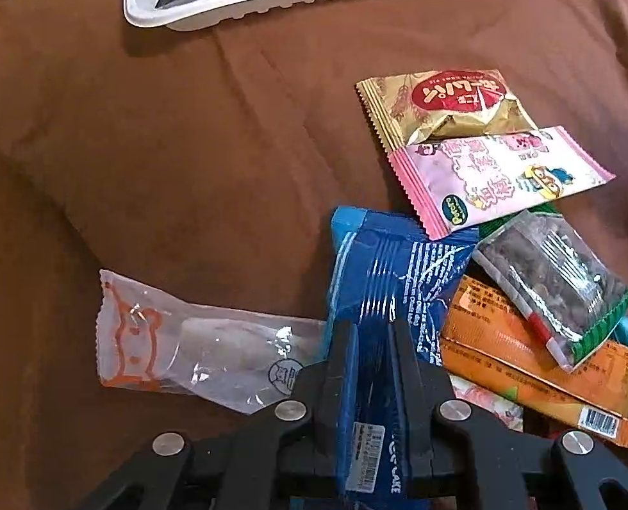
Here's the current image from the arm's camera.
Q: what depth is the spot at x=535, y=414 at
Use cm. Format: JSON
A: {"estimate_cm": 15.2}
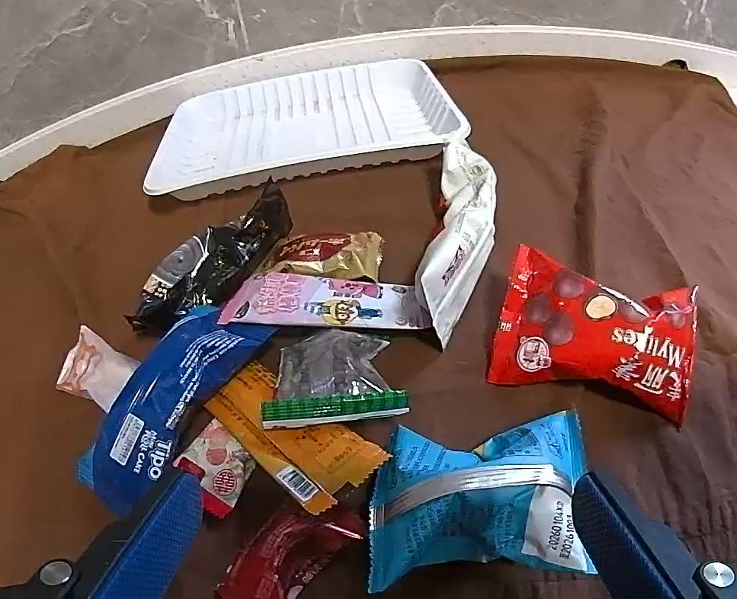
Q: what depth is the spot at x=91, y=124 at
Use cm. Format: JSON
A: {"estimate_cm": 47.5}
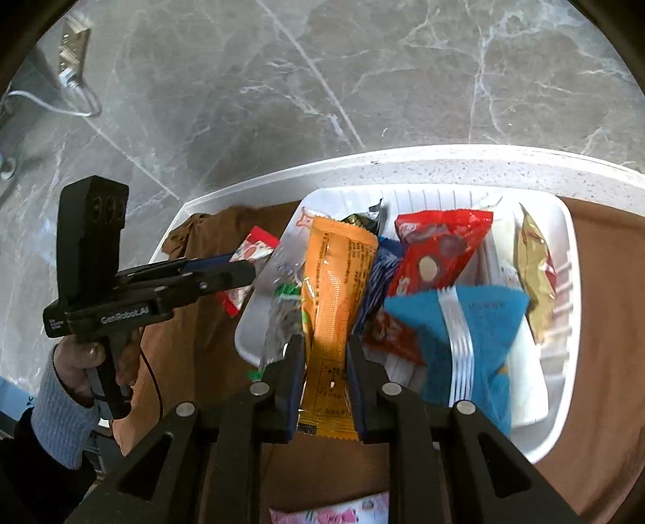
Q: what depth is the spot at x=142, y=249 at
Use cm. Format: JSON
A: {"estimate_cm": 44.3}
